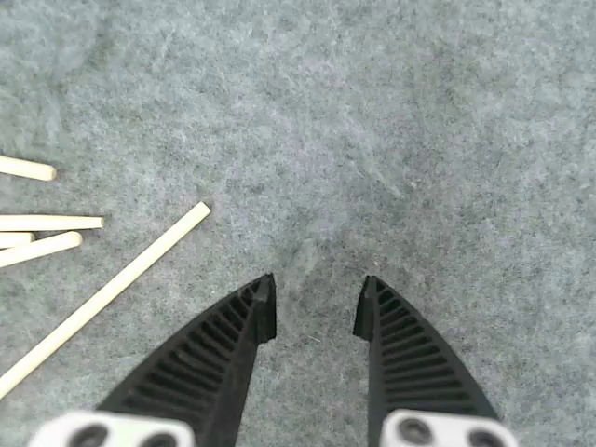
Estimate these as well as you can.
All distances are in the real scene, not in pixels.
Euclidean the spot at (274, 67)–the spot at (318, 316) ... 0.10 m
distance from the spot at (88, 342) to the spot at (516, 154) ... 0.19 m
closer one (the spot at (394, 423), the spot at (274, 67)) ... the spot at (394, 423)
